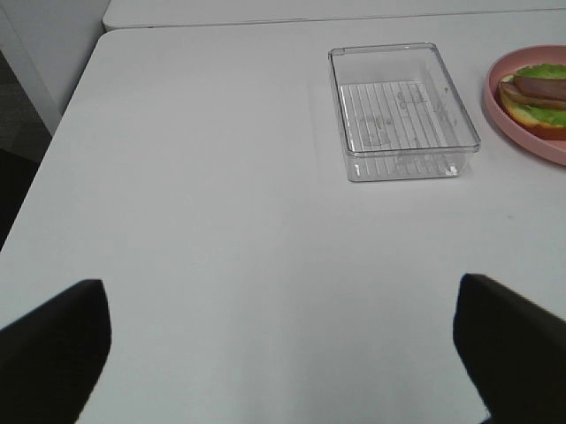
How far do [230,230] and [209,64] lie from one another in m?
0.296

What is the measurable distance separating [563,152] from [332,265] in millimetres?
270

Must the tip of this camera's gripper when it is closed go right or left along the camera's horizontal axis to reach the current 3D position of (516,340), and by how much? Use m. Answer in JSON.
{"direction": "right", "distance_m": 0.050}

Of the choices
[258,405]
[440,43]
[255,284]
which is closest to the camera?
[258,405]

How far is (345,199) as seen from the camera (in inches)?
18.02

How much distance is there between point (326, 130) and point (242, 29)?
0.262 metres

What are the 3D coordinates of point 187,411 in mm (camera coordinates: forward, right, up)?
(329, -70, -164)

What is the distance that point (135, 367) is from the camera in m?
0.351

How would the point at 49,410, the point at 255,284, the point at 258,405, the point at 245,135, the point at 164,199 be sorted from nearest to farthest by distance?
the point at 49,410 < the point at 258,405 < the point at 255,284 < the point at 164,199 < the point at 245,135

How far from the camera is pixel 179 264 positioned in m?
0.412

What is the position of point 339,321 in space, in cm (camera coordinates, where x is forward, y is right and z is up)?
(37.0, 4.9, -11.0)

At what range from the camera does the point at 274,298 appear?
386mm

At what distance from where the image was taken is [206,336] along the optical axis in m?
0.365

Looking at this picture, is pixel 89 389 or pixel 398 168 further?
pixel 398 168

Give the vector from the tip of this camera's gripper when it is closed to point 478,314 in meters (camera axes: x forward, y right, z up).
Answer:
(-0.012, 0.049, 0.002)

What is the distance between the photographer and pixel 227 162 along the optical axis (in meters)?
0.497

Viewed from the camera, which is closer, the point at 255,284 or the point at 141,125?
the point at 255,284

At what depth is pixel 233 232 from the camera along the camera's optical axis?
433 millimetres

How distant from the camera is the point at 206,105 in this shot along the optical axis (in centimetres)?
56.3

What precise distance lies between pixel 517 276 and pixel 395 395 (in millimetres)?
161

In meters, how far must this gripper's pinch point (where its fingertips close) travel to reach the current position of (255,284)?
0.280

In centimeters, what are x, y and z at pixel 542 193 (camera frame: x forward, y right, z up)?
(45.4, 26.9, -0.2)

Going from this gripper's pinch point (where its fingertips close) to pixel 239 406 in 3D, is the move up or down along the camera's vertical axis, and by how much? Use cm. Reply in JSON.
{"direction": "down", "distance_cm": 12.9}

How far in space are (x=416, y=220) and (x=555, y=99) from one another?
215mm

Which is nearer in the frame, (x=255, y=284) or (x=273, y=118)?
(x=255, y=284)

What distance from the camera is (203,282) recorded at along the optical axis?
39.8cm

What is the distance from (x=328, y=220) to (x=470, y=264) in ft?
0.447
